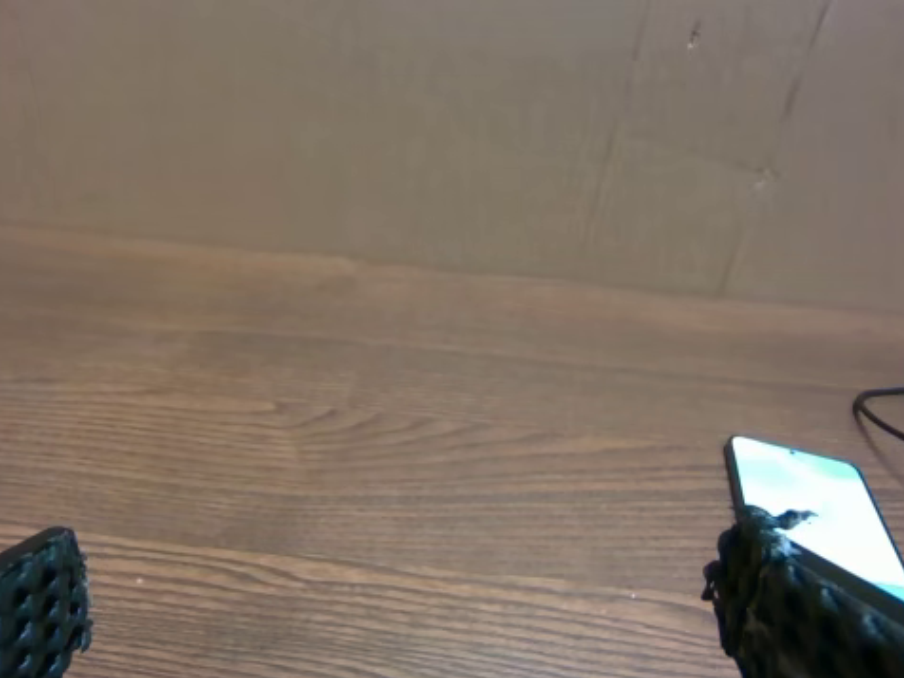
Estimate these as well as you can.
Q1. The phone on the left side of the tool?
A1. no

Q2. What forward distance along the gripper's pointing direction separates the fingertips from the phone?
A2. approximately 8.8 inches

